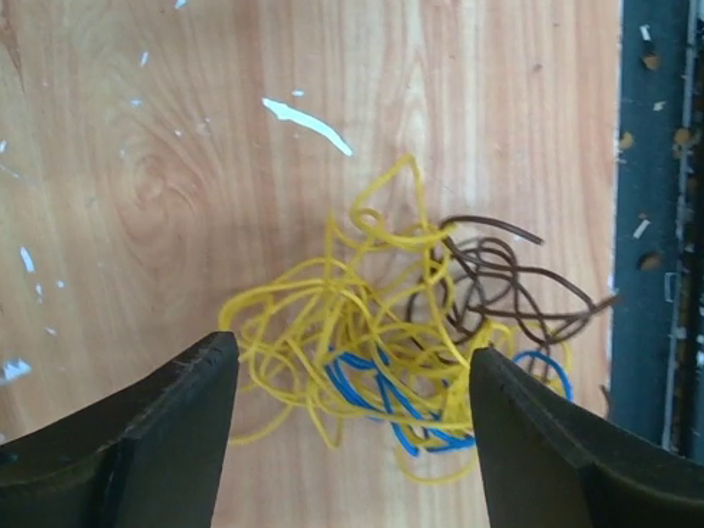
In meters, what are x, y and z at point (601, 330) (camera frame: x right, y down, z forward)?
(0.099, 0.026, 0.244)

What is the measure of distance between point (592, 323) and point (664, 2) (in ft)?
0.393

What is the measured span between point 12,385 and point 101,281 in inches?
2.05

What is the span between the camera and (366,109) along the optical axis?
21.1 centimetres

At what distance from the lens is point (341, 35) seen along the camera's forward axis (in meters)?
0.204

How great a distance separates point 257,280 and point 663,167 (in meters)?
0.161

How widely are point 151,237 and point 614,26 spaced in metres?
0.175

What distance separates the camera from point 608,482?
2.67 inches

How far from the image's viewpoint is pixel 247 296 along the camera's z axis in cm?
22.2

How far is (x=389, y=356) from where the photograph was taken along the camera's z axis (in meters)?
0.219

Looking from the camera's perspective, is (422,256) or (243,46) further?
(422,256)

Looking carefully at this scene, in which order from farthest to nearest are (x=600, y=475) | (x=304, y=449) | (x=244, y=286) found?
1. (x=304, y=449)
2. (x=244, y=286)
3. (x=600, y=475)

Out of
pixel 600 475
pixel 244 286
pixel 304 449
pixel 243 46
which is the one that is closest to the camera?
pixel 600 475

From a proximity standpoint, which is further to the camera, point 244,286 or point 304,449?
point 304,449

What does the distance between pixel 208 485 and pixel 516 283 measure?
14.9 centimetres

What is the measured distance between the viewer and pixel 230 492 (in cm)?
24.4

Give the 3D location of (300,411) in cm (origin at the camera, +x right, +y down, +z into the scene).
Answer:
(-2.0, 5.7, 23.8)

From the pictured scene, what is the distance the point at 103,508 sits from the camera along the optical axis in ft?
0.233

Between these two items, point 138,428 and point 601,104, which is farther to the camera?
point 601,104

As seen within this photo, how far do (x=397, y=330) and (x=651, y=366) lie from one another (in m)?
0.117

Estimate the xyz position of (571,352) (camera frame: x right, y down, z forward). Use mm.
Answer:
(87, 35, 245)

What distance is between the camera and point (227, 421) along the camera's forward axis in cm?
13.8

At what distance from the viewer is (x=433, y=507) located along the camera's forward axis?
0.843 feet
